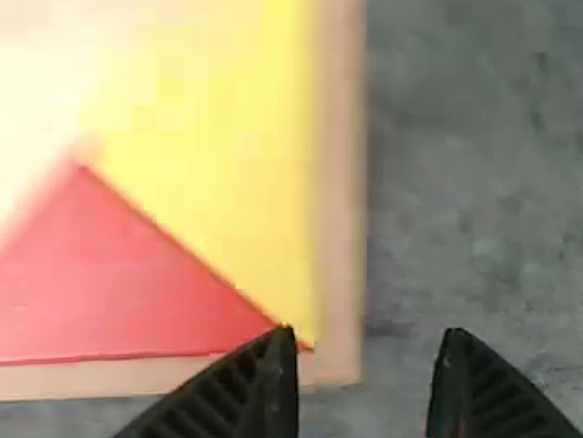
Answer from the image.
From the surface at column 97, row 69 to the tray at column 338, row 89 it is 5.3 cm.
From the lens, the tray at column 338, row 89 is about 16.9 cm away.
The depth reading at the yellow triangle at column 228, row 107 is 17.0 cm.
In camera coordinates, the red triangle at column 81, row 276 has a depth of 18.2 cm.
